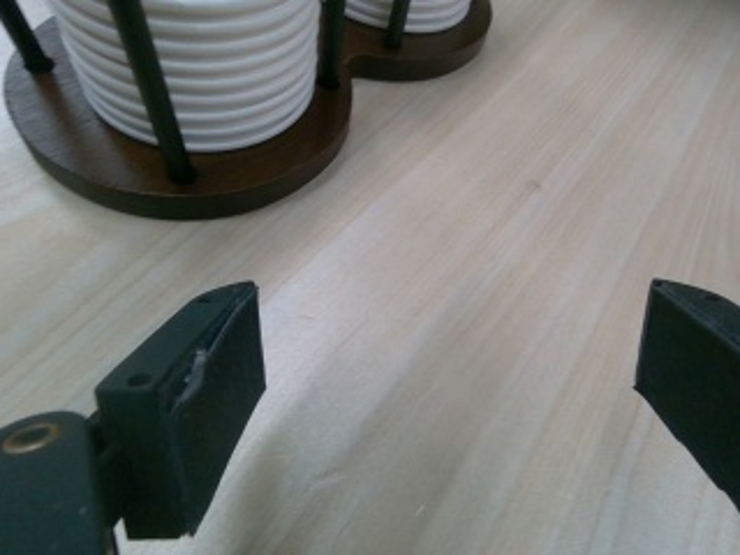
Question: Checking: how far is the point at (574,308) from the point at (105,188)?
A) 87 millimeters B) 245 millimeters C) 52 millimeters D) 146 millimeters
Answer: D) 146 millimeters

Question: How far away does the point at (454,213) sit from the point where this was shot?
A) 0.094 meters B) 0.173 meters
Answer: B) 0.173 meters

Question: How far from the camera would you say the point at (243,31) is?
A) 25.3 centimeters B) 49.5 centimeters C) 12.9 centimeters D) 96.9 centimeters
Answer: C) 12.9 centimeters

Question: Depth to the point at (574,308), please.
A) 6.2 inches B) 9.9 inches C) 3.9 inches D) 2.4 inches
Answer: A) 6.2 inches

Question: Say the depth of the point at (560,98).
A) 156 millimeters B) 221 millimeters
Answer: B) 221 millimeters

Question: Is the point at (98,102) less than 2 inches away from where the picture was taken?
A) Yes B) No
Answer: B) No

